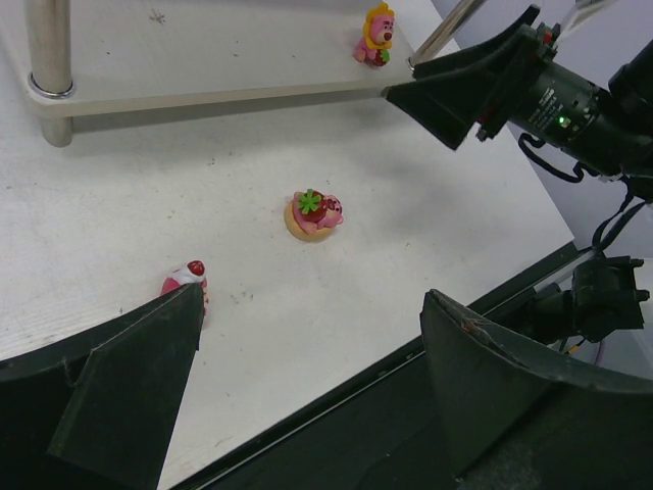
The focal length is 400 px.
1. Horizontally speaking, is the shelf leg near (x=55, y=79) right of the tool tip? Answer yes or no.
No.
